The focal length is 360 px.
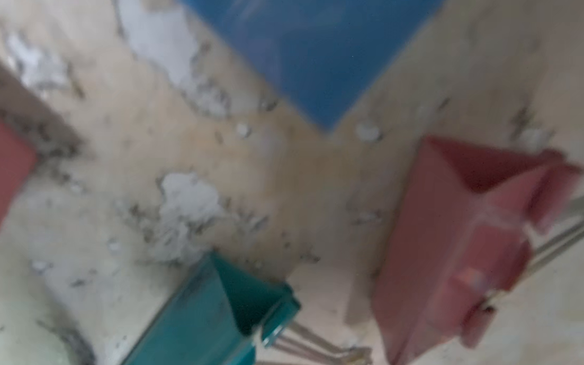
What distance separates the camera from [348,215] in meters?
0.084

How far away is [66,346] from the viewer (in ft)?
0.244

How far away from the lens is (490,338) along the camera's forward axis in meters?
0.148

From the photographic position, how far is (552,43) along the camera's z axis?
7.8 cm

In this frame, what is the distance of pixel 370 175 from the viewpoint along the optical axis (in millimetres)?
80

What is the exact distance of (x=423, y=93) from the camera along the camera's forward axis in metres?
0.073

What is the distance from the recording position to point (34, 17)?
4.2cm

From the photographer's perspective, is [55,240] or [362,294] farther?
[362,294]

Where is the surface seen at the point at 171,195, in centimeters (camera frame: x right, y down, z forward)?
(-2.3, 0.2, 6.4)

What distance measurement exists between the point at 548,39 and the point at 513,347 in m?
0.128

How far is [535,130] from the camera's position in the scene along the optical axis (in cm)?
9.1

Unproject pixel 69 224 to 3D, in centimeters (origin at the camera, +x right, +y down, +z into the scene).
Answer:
(-4.1, 0.7, 5.9)

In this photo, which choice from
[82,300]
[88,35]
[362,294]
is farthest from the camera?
[362,294]

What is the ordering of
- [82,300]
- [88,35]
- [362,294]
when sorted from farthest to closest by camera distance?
[362,294] > [82,300] > [88,35]

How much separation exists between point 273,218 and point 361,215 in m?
0.022

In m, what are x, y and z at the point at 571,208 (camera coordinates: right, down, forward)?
(0.077, 0.007, 0.114)

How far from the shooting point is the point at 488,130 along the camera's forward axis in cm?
8.5

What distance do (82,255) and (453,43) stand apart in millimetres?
78

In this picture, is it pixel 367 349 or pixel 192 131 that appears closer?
pixel 192 131

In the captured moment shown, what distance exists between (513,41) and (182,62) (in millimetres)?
61

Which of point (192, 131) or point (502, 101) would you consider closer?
point (192, 131)

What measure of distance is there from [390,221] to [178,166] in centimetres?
5.3
